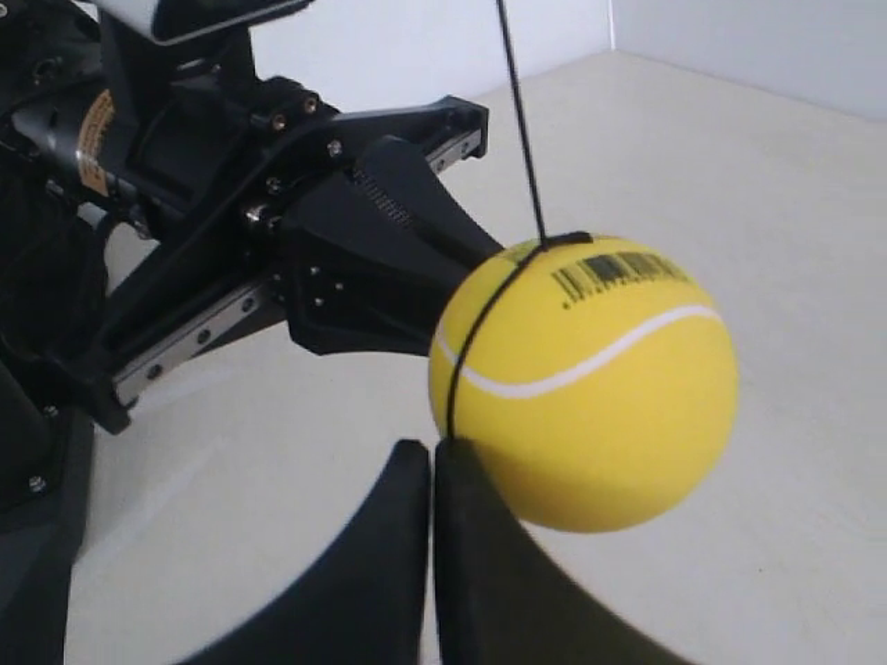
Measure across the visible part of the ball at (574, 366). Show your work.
Real span: about 4.5 cm
Edges: (503, 295), (695, 486)
Span in pixels = sqrt((695 - 503)^2 + (486 - 295)^2) = 271 px
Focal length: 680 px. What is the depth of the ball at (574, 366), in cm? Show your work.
Distance from the camera = focal length * real span / span in pixels = 680 * 4.5 / 271 = 11.3 cm
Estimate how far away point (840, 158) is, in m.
0.587
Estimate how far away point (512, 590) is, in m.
0.072
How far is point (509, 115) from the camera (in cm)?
80.9
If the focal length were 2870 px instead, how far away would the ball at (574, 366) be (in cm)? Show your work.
Distance from the camera = focal length * real span / span in pixels = 2870 * 4.5 / 271 = 47.7 cm
